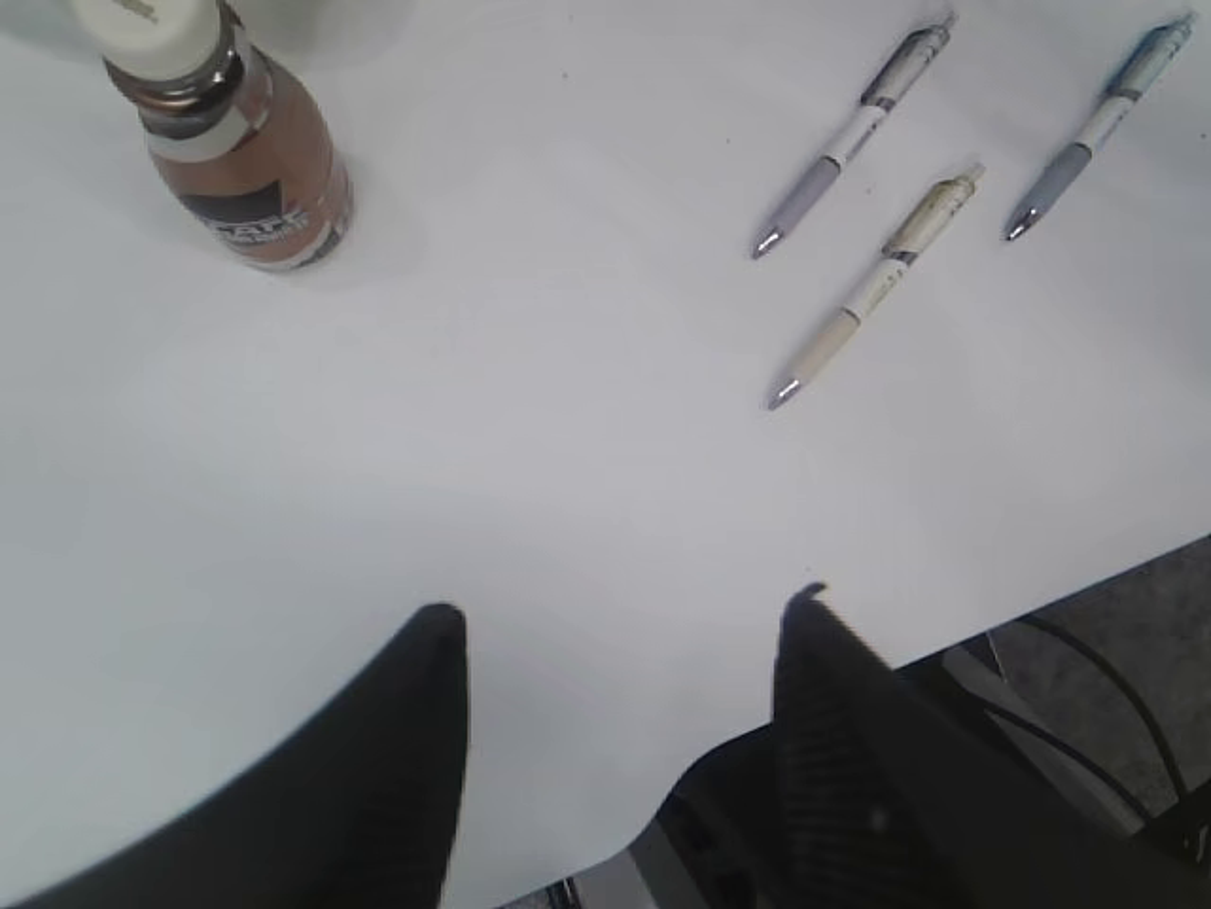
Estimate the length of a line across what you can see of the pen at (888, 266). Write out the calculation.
Real span ≈ 15.0 cm
Edges: (769, 408), (974, 165)
Span in the image = √((974 − 769)² + (408 − 165)²) = 318 px
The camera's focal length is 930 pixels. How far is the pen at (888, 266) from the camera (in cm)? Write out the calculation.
Distance = focal length × real span ÷ span in the image = 930 × 15.0 ÷ 318 = 43.9 cm
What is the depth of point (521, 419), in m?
0.397
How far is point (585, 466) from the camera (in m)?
0.399
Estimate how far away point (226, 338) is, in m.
0.387
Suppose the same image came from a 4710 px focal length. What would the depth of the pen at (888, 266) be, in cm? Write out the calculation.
Distance = focal length × real span ÷ span in the image = 4710 × 15.0 ÷ 318 = 222.2 cm
